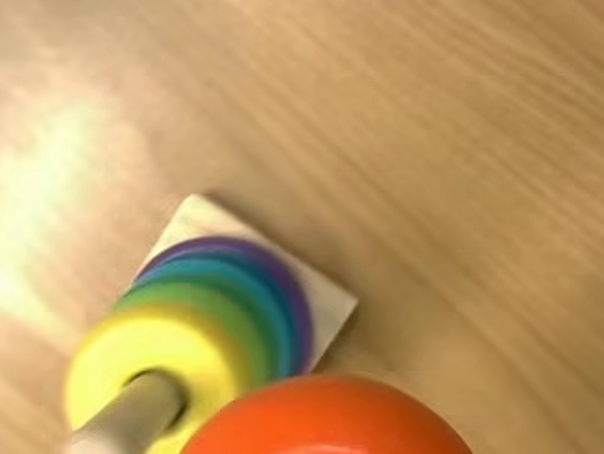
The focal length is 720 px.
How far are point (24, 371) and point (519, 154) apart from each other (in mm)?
242

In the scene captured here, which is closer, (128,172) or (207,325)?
(207,325)

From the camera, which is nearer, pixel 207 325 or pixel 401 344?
pixel 207 325

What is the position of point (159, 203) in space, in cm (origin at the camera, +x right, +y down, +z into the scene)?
(-6.2, -1.0, 32.0)

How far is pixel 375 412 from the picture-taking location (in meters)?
0.09

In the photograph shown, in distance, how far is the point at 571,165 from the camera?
1.034 feet

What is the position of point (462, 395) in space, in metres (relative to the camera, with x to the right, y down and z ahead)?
(0.073, 0.077, 0.320)

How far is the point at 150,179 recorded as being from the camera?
1.050 ft

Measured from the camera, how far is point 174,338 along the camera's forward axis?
0.599ft

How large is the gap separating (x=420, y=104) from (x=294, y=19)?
0.07 metres

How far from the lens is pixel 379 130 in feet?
1.04

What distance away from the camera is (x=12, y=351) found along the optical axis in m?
0.32

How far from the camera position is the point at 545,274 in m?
0.32

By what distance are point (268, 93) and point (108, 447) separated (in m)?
0.21

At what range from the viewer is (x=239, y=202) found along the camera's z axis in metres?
0.32

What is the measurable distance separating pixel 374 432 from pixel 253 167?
0.24 metres
